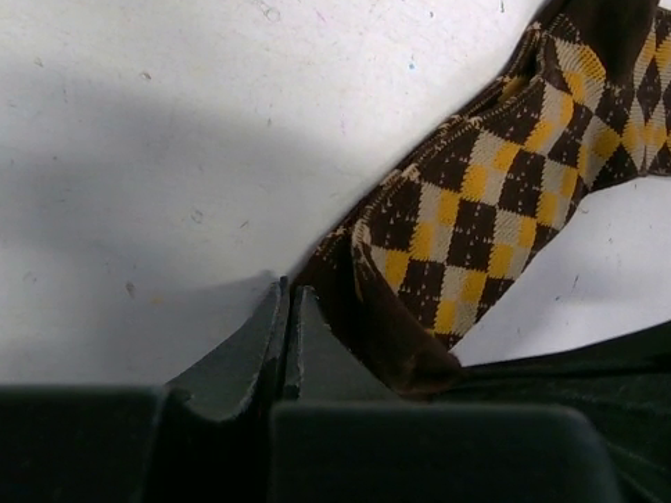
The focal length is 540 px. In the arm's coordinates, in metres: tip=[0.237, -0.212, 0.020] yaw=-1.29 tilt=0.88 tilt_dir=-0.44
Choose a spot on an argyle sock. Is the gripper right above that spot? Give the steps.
Argyle sock: pixel (619, 89)
Spot straight below the gripper: (271, 284)
Error right in the picture ≈ 0.156 m
Error up in the picture ≈ 0.056 m
Picture right, in the arm's axes = (cos(yaw), sin(yaw)) = (cos(-1.29), sin(-1.29)) = (0.277, -0.961)
Picture up, in the arm's axes = (-sin(yaw), cos(yaw)) = (0.961, 0.277)
Move = error right × picture right + error up × picture up = 0.156 × (0.277, -0.961) + 0.056 × (0.961, 0.277) = (0.097, -0.134) m
Goal = tip + move = (0.237, -0.212) + (0.097, -0.134) = (0.334, -0.346) m
Distance to move = √(0.097² + (-0.134)²) = 0.165 m
Lined up (within 0.02 m)? 0.165 ≥ 0.02, so no
